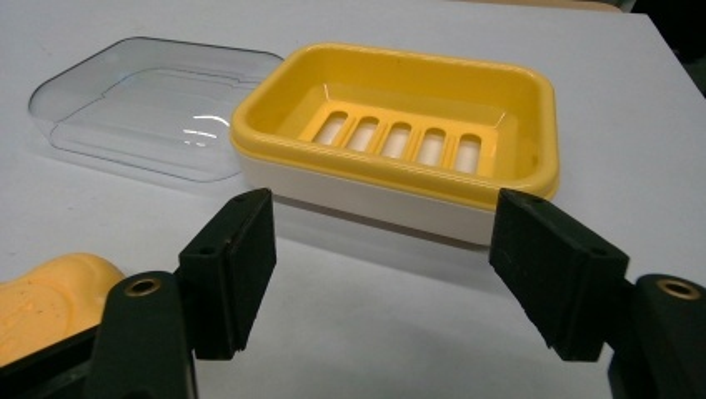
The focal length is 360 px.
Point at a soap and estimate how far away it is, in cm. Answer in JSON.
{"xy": [42, 300], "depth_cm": 9.5}
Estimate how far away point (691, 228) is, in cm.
15.1
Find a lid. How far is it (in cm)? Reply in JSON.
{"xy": [142, 107], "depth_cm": 22.5}
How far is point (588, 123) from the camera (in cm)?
20.3
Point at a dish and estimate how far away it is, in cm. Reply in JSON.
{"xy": [375, 178], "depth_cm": 12.9}
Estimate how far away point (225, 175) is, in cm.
17.9
